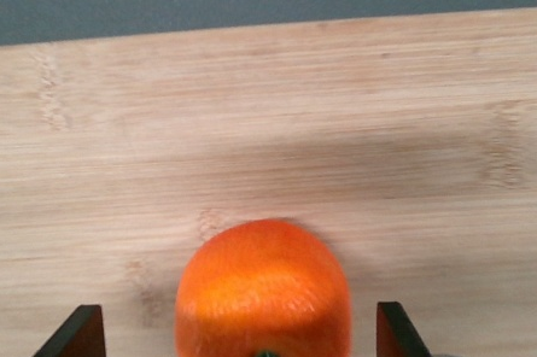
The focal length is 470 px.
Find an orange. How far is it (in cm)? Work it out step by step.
Pixel: (263, 299)
Edges: (175, 317), (350, 317)
Apparent size = 350 - 175 = 175 px
True size ≈ 6.2 cm
Depth = focal length × true size / apparent size = 470 × 6.2 / 175 = 16.7 cm
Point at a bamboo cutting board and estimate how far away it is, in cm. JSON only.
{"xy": [456, 151], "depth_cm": 19.1}
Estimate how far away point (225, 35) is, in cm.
18.4
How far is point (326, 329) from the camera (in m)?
0.16
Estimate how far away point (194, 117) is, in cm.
19.1
